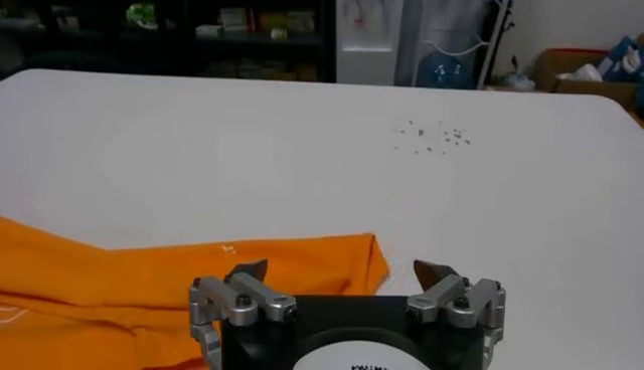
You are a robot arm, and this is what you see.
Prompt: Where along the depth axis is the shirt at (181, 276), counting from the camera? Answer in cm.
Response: It's about 33.6 centimetres away.

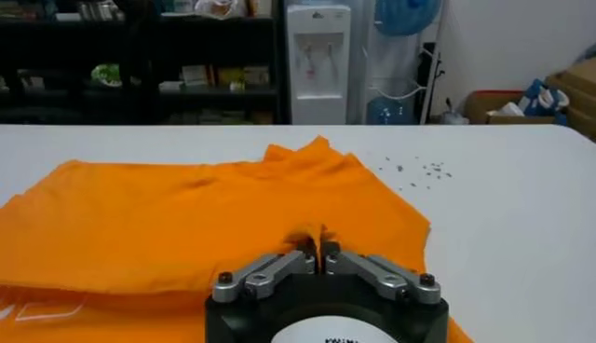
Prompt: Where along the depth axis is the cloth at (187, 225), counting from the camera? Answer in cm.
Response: It's about 37.3 centimetres away.

